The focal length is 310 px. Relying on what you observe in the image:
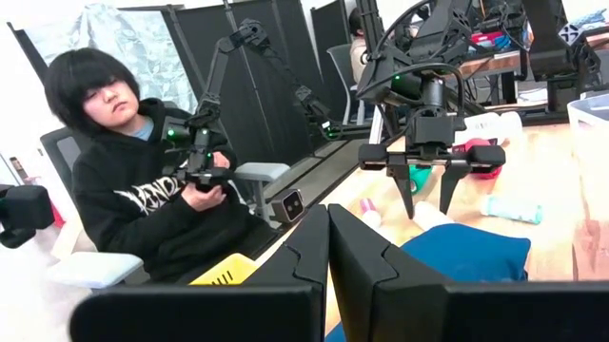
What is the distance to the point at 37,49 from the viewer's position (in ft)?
6.018

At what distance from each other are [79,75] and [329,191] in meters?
0.631

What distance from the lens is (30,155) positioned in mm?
1890

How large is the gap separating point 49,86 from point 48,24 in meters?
1.625

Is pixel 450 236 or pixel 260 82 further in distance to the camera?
pixel 260 82

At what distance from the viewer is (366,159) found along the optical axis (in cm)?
43.7

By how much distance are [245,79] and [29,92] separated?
1.625m

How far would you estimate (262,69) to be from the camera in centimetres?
312.0

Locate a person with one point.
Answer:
[156,180]

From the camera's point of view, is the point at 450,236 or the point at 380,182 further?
the point at 380,182

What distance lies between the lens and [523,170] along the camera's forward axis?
48.9cm

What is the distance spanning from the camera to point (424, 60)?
0.435 m

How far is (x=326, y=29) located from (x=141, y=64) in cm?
214.6

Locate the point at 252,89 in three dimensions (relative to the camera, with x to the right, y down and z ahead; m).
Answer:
(-0.492, -0.787, 3.036)

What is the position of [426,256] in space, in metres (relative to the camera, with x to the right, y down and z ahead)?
(0.128, 0.089, 0.317)

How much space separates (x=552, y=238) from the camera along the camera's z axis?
0.340 meters

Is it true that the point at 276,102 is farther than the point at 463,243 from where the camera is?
Yes

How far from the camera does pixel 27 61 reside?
1842 millimetres
